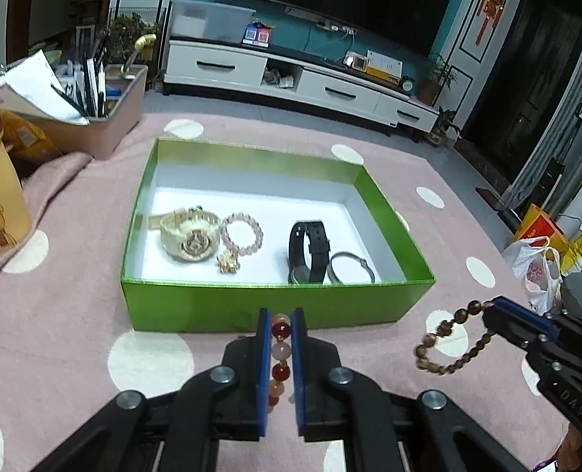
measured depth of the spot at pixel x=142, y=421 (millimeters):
59
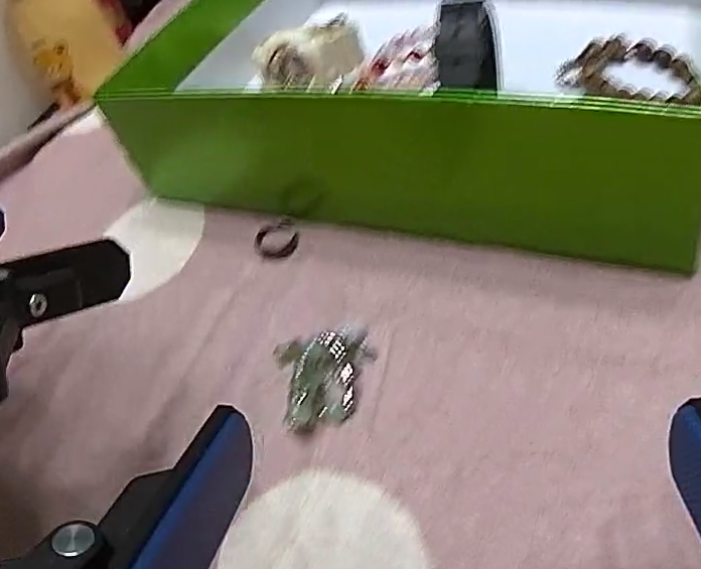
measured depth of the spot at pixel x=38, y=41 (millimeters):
404
